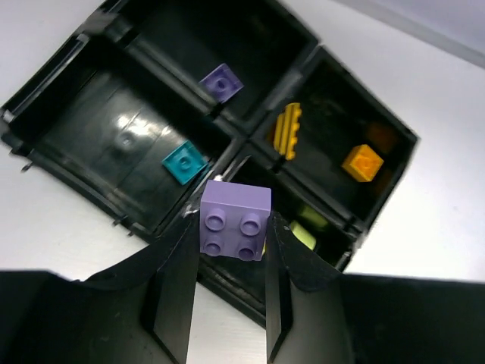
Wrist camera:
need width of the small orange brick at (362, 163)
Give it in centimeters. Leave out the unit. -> 3.7
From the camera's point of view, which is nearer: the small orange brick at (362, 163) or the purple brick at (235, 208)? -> purple brick
